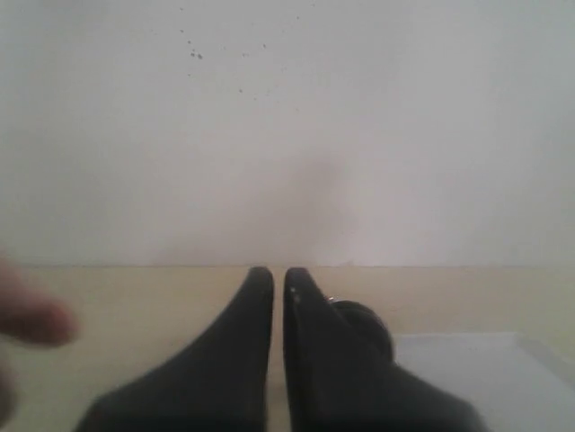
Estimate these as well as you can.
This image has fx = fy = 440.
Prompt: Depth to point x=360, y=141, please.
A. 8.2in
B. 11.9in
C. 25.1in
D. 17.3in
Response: C

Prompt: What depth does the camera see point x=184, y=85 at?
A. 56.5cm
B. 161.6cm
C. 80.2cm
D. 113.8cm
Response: A

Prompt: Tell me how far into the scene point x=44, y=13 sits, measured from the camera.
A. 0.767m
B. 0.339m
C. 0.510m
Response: C

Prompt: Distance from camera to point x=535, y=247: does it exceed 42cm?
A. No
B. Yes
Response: B

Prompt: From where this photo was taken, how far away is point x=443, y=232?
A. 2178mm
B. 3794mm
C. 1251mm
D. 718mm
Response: D

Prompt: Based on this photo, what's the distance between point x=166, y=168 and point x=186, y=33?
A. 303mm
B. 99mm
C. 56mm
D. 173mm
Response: D

